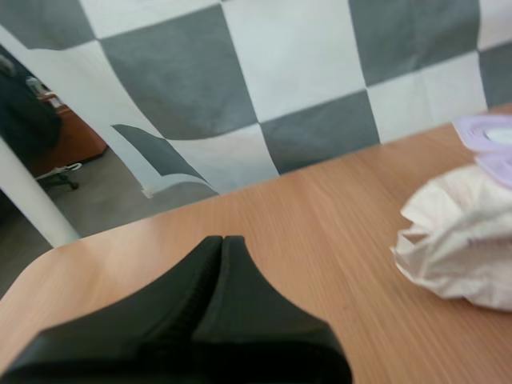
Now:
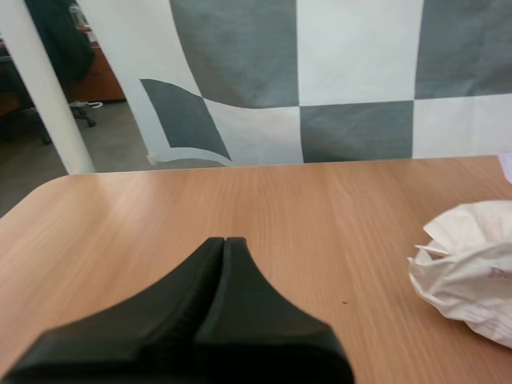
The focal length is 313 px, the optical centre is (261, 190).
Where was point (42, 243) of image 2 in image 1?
[38, 326]
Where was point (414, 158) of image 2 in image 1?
[382, 142]
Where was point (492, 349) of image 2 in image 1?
[496, 316]
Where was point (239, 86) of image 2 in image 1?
[196, 119]
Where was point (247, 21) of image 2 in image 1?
[186, 56]
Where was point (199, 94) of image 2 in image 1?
[162, 137]
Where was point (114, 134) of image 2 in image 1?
[99, 191]
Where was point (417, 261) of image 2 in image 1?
[398, 249]
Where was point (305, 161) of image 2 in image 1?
[280, 173]
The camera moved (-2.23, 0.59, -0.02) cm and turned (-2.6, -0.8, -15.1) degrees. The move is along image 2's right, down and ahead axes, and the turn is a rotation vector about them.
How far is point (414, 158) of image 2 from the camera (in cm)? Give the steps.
In image 1: (382, 142)
Lens distortion: small
Corrected for the turn = (382, 142) rotated by (2.6, 0.8, 15.1) degrees = (398, 161)
Parallax in x = 398 - 414 = -16 px
Pixels from centre = 398 - 261 = 137 px
Depth = (focal length · move right - pixels from centre · move ahead) / parallax = (313 · (-2.23) - 137 · (-0.02)) / (-16) = (-697.99 - (-2.74)) / (-16) = -695.25 / (-16) = 43.5 cm
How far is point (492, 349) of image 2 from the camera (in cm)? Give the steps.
In image 1: (496, 316)
Lens distortion: small
Corrected for the turn = (496, 316) rotated by (2.6, 0.8, 15.1) degrees = (459, 357)
Parallax in x = 459 - 492 = -33 px
Pixels from centre = 459 - 261 = 198 px
Depth = (focal length · move right - pixels from centre · move ahead) / parallax = (313 · (-2.23) - 198 · (-0.02)) / (-33) = (-697.99 - (-3.96)) / (-33) = -694.03 / (-33) = 21.0 cm
